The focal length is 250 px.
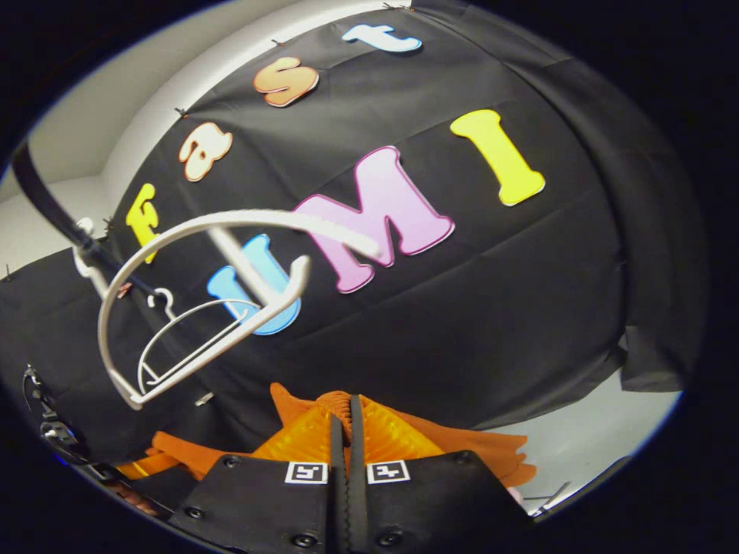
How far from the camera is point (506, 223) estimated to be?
0.557 m

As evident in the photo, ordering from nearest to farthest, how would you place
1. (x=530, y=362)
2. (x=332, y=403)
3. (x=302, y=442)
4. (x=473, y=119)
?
(x=302, y=442) < (x=332, y=403) < (x=473, y=119) < (x=530, y=362)

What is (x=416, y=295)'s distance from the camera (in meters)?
0.641

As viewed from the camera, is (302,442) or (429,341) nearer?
(302,442)

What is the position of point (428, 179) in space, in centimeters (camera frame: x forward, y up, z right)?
(55.2, 27.0, 14.9)

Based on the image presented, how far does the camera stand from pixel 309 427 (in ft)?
0.311

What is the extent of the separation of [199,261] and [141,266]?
42.0cm

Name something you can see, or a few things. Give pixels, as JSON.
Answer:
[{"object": "sweater", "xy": [466, 442]}, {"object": "bare hanger", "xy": [196, 308]}, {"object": "rail", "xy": [50, 208]}]

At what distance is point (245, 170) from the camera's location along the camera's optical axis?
0.597m

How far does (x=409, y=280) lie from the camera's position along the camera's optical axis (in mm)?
632

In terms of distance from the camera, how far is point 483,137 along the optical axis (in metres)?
0.493

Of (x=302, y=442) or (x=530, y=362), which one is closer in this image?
(x=302, y=442)

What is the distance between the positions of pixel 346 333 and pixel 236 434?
831mm

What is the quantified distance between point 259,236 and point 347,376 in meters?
0.568

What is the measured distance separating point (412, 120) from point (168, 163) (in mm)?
874

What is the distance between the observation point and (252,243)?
2.140 feet

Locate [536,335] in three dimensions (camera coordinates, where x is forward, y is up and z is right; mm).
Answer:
(645, -206, 544)

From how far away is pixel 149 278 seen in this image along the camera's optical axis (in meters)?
0.744
